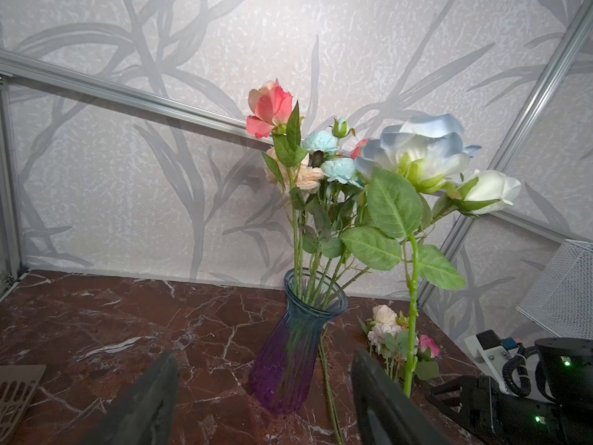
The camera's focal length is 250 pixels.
**Question:** If the pink rosebud at column 427, row 343 were slid straight toward the pale pink rose at column 269, row 101, would it move left or right across the image?
**Answer:** left

**Question:** If motion from the pink rosebud at column 427, row 343's position to the pale pink rose at column 269, row 101's position continued one more equal step, would it end up to the left or right of the pale pink rose at column 269, row 101?
**Answer:** left

**Question:** Would a line sliding down from the top of the photo reach the pale pink rose at column 269, row 101 before the pink rosebud at column 427, row 343?
**Answer:** yes

